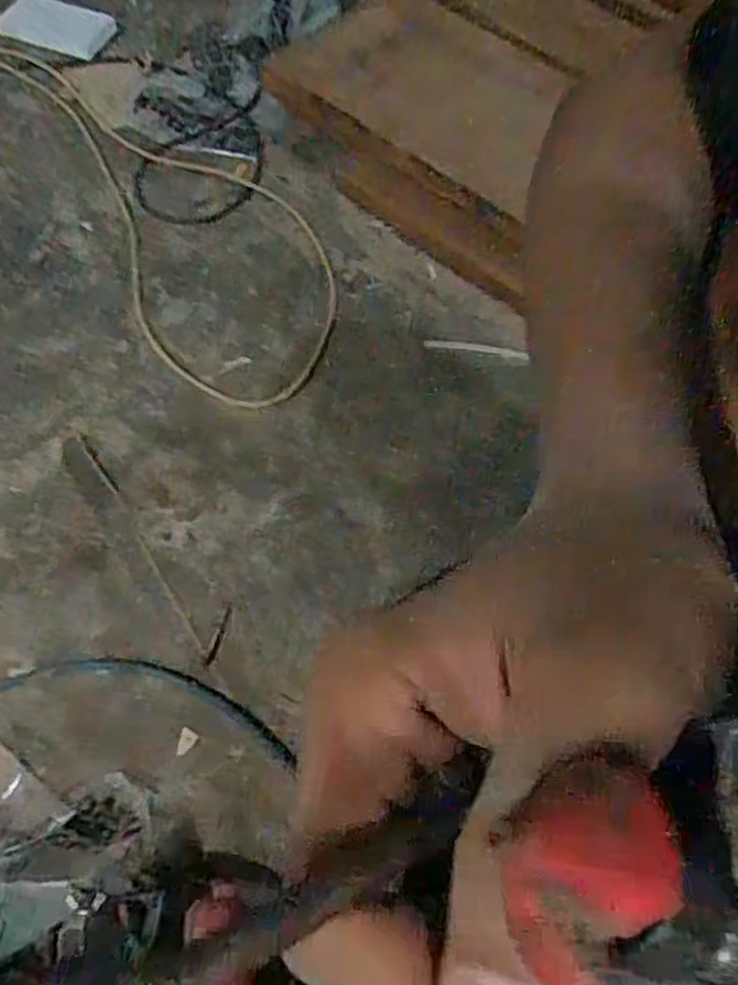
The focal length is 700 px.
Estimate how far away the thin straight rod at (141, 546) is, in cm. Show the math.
Opposite edges: (81, 434), (207, 655)
Physical size ≈ 24.2 cm
Size in pixels = √((207 - 81)² + (655 - 434)²) = 254 px
Depth = focal length · physical size / size in pixels = 700 · 24.2 / 254 = 66.7 cm
